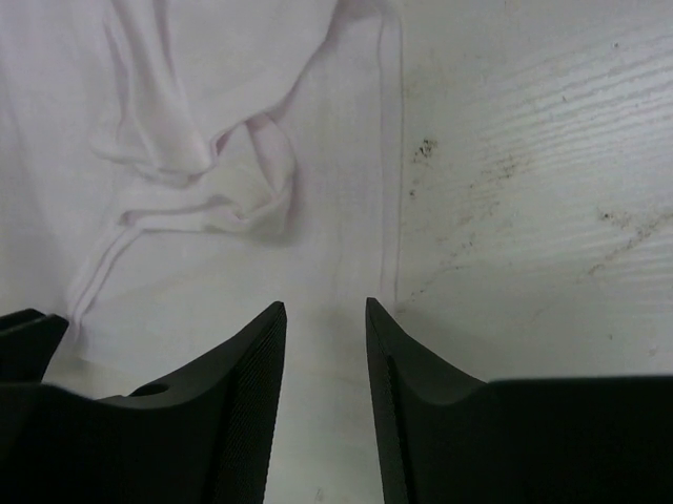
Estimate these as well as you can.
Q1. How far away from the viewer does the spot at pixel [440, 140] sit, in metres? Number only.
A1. 0.161

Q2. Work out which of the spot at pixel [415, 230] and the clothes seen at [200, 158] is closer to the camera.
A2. spot at pixel [415, 230]

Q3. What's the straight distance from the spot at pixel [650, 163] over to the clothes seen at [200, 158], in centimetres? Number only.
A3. 19.7

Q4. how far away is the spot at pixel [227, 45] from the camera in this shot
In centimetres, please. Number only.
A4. 20.6

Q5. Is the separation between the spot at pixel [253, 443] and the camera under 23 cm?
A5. Yes.

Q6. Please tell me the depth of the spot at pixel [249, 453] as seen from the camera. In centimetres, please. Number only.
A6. 9.3

